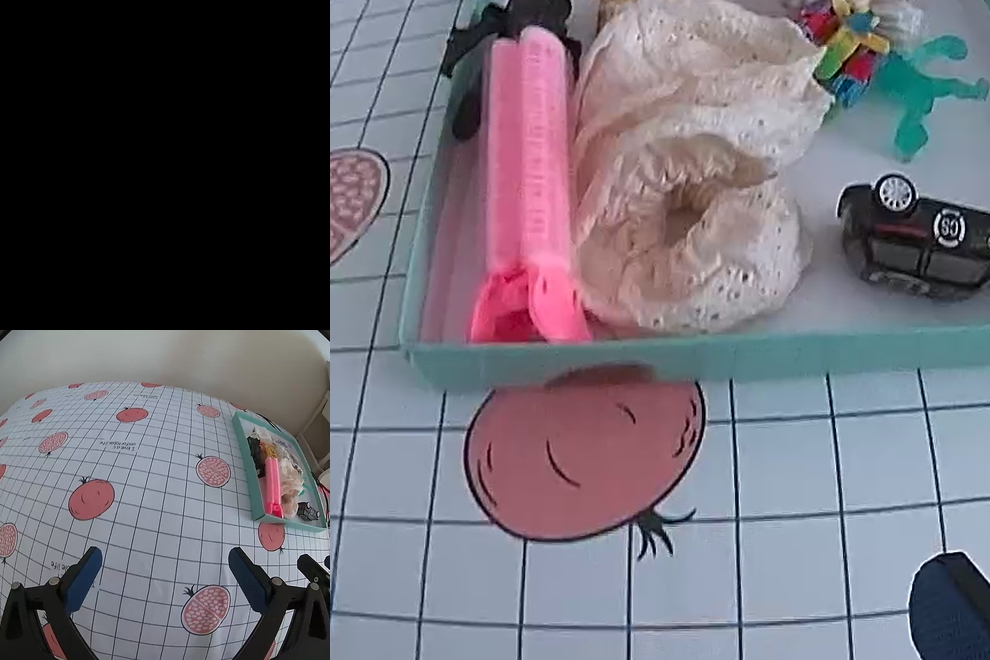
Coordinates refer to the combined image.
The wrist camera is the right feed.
**Does the pink clip-like stick at column 533, row 180 sit beyond the 4 inches mark from the camera?**
Yes

**Quick check: how far is the black toy car at column 950, row 235 from the pink clip-like stick at column 533, row 180?**
4.6 inches

**What's the z-distance of pixel column 570, row 327 from the camera?**
7.3 inches

**Distance from pixel column 526, row 633 to pixel column 792, row 642?**
2.6 inches

**What is the depth value of the black toy car at column 950, row 235?**
7.4 inches

**How far from the camera would you say pixel column 428, row 555 is?**
7.0 inches

**Pixel column 975, row 416 to pixel column 570, row 327, how far?**
4.7 inches

**How far is pixel column 526, row 633 from where the picture was taken?**
6.5 inches

